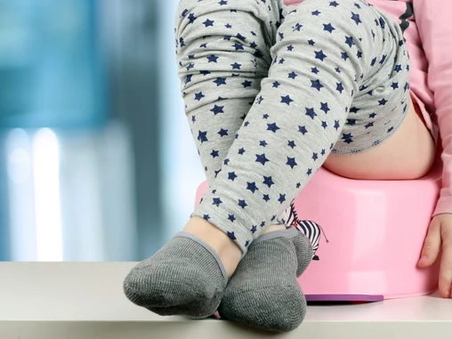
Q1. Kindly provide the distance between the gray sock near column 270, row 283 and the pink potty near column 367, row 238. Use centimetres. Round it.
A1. about 27 centimeters

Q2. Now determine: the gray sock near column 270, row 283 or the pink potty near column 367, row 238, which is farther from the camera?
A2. the pink potty

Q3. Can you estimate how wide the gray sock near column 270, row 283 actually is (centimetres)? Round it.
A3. about 8 centimeters

